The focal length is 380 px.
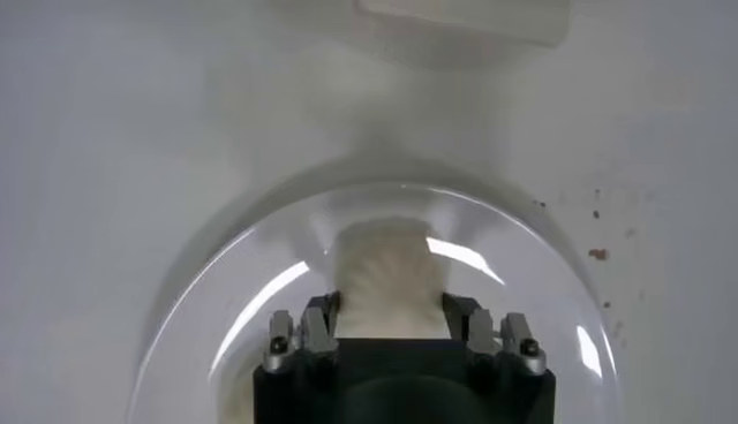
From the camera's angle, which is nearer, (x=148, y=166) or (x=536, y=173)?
(x=148, y=166)

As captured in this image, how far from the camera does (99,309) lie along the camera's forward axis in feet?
0.79

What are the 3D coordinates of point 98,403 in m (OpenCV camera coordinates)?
(-0.173, 0.118, 0.238)

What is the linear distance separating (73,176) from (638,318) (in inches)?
16.00

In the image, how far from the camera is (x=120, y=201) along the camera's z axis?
0.24m

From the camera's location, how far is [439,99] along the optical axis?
0.27m

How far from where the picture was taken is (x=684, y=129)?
0.967 ft

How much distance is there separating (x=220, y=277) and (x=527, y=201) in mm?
215

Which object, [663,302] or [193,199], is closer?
[193,199]

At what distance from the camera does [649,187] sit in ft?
0.95

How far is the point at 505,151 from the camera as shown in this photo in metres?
0.28

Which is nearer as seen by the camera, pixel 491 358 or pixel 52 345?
pixel 491 358

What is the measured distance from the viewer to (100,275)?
24.0 centimetres

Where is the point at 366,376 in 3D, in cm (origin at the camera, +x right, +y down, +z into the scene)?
(-0.3, 5.9, 14.2)

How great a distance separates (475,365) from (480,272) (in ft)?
0.41

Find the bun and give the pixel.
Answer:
(390, 282)

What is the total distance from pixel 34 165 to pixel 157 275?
10.1 centimetres

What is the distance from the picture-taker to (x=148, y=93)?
0.24 m
